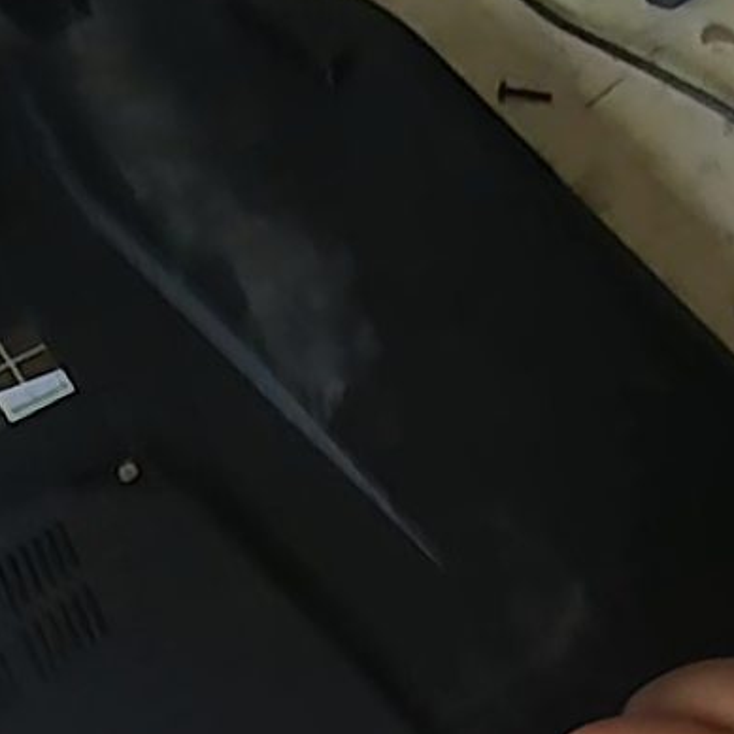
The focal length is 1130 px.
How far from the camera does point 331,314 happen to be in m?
0.263

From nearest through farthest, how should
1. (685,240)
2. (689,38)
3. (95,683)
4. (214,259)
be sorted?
1. (95,683)
2. (214,259)
3. (685,240)
4. (689,38)

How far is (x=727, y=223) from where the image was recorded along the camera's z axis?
346 mm

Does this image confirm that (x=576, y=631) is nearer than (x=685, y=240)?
Yes

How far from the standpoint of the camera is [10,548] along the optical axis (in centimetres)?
23.3

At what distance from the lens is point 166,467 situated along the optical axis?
246 mm

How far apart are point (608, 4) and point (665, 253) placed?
0.110m

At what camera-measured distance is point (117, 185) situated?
28.3 centimetres

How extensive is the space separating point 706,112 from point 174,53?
167 millimetres

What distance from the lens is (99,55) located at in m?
0.311

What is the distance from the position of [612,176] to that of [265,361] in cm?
15.0

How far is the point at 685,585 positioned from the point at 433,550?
0.053 m

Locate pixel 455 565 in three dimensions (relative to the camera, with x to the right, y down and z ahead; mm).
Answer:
(19, 42, 234)

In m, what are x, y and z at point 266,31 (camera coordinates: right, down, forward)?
(-0.027, -0.089, 0.319)

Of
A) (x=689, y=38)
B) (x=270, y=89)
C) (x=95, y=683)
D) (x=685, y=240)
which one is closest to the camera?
(x=95, y=683)

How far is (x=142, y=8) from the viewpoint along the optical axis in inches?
12.86

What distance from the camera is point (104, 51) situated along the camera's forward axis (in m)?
0.313

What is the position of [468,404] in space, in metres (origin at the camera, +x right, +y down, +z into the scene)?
(0.022, 0.009, 0.251)

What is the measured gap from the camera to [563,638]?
226mm

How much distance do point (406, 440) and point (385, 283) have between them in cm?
3.8

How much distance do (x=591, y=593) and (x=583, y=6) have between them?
0.244 meters

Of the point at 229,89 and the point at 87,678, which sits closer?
the point at 87,678

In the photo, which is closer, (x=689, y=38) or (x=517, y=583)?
(x=517, y=583)
